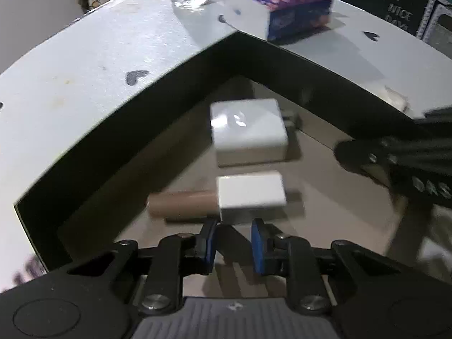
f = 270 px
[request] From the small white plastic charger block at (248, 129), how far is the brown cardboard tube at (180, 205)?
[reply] 6.8 cm.
